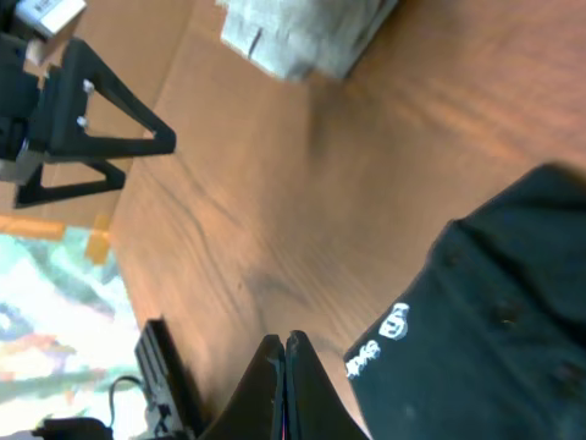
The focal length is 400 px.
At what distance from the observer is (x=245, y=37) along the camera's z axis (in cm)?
44.4

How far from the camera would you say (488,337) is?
0.655 ft

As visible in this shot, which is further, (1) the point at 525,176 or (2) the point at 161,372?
(2) the point at 161,372

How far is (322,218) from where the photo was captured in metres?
0.370

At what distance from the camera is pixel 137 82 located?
0.738 m

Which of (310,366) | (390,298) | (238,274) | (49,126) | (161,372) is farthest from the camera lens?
(161,372)

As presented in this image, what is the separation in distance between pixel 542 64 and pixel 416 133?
0.092 m

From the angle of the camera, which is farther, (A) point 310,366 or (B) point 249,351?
(B) point 249,351

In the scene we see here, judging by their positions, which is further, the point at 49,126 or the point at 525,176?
the point at 525,176

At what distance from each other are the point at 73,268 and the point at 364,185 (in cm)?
76.9

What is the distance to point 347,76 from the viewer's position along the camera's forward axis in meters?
0.383

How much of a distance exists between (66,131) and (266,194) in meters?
0.267

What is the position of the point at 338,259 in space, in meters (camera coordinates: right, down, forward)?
(0.040, 0.035, 0.347)

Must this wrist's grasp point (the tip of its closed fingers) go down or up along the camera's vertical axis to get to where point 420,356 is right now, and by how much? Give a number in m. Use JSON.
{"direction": "down", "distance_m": 0.044}

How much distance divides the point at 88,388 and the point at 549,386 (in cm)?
117.7

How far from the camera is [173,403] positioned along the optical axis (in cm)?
45.4

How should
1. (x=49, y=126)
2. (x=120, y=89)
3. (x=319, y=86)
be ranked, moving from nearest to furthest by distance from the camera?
(x=49, y=126) → (x=120, y=89) → (x=319, y=86)

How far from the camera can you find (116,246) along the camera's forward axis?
0.785 metres

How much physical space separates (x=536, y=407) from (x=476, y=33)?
0.249m

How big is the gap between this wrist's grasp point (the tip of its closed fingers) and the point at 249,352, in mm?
338

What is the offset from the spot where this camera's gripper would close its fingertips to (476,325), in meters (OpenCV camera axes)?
(0.097, 0.020, 0.111)

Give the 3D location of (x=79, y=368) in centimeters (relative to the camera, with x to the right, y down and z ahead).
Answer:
(-55.4, 38.6, 101.5)

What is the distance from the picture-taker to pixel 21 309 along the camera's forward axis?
85.2cm

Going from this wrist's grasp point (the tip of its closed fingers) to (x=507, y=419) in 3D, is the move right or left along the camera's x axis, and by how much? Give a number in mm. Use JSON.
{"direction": "right", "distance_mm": 104}

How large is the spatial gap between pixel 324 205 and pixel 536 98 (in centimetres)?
18.5

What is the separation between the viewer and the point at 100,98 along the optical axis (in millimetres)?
723

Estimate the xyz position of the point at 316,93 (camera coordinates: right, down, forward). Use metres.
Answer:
(0.025, -0.132, 0.412)
